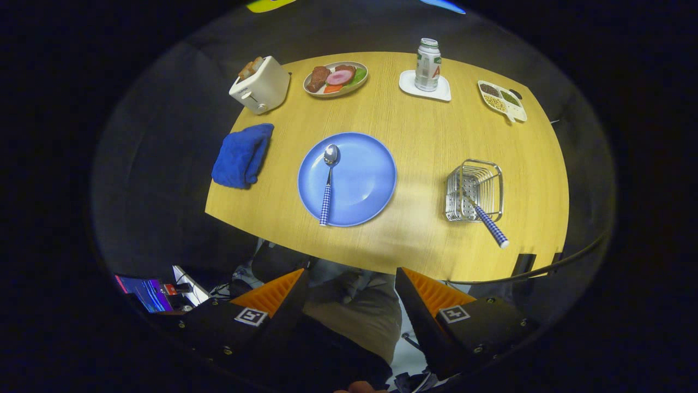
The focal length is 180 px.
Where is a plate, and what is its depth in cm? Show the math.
Pixel: (365, 180)
Edges: (297, 179), (396, 179)
Size in the image = 396 - 297 = 99 px
True size ≈ 20.3 cm
Distance = focal length · true size / size in the image = 180 · 20.3 / 99 = 36.9 cm
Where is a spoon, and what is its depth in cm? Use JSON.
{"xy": [328, 183], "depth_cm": 35.5}
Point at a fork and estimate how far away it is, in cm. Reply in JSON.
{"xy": [487, 223], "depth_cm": 20.0}
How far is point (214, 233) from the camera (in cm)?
70.3
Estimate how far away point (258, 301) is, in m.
0.08
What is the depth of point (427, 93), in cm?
34.6
